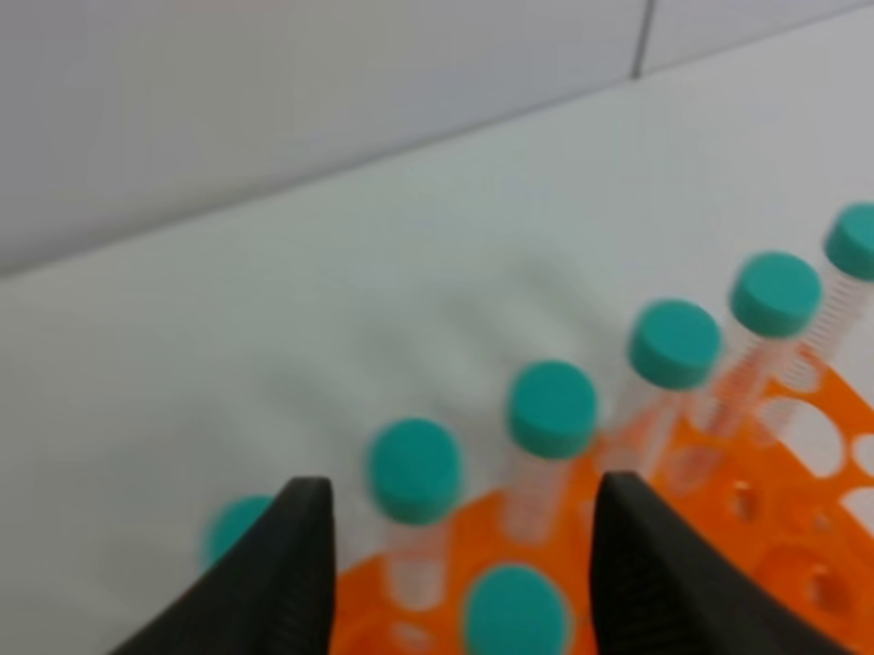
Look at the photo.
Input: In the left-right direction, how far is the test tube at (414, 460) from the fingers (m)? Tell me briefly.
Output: Roughly 0.010 m to the left.
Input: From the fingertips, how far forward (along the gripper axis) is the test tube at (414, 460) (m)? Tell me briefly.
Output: 0.052 m ahead.
